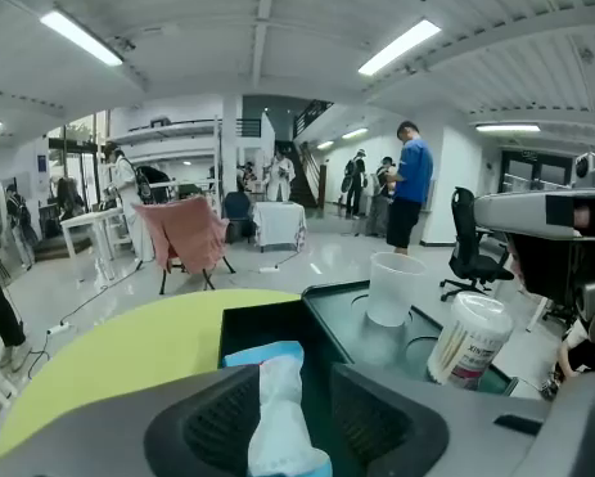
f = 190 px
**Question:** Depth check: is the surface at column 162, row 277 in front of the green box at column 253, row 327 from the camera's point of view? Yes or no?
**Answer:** No.

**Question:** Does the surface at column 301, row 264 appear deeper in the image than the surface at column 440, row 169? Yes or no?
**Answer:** No.

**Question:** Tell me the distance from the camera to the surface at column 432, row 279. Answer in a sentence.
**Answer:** The range from the camera to the surface at column 432, row 279 is 2.23 m.

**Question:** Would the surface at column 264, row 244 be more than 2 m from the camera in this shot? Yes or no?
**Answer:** Yes.

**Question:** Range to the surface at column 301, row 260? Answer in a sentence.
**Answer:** The range from the camera to the surface at column 301, row 260 is 2.68 m.

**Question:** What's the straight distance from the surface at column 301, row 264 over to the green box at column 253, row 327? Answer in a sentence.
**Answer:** From the surface at column 301, row 264 to the green box at column 253, row 327 it is 2.29 m.

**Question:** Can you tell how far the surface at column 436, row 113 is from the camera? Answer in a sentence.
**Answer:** The camera depth at the surface at column 436, row 113 is 3.36 m.

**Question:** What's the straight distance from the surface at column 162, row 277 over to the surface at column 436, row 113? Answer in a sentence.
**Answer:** The direct distance between the surface at column 162, row 277 and the surface at column 436, row 113 works out to 5.64 m.

